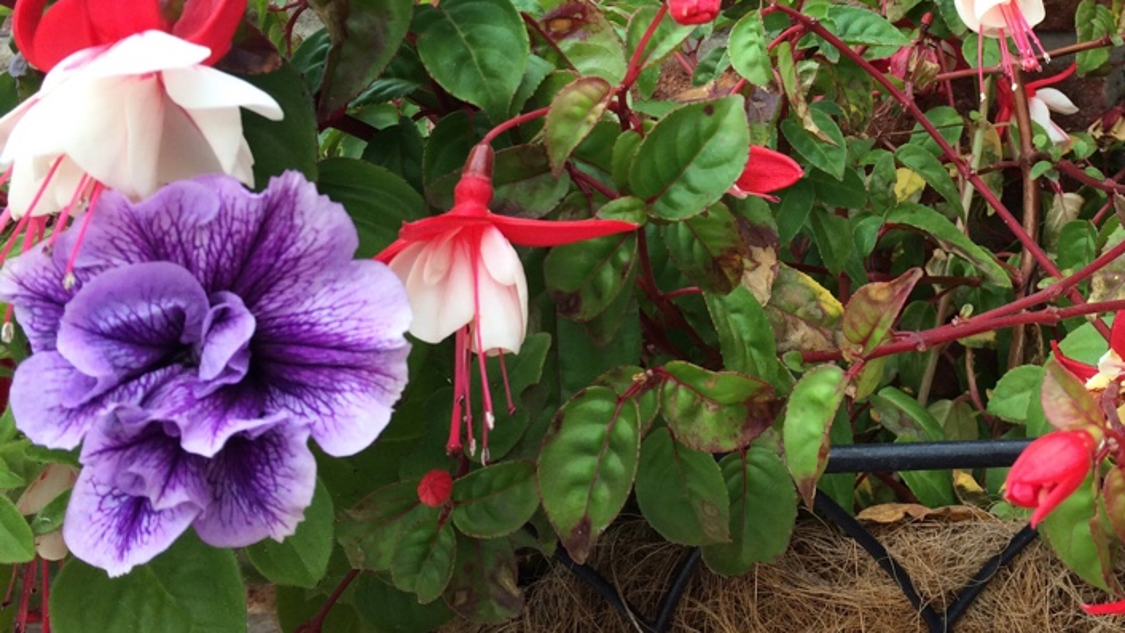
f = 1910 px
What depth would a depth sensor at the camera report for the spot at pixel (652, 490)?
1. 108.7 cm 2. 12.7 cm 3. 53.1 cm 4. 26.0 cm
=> 3.
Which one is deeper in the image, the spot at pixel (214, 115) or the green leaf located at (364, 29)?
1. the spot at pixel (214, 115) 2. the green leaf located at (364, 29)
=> 2.
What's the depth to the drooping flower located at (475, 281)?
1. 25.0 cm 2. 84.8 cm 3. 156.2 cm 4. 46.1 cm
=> 4.
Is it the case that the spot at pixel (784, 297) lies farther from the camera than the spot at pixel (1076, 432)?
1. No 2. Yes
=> 2.
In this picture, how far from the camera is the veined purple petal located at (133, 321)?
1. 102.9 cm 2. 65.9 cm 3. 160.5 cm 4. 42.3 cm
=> 4.
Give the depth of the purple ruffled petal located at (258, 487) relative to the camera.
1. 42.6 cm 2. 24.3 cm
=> 1.
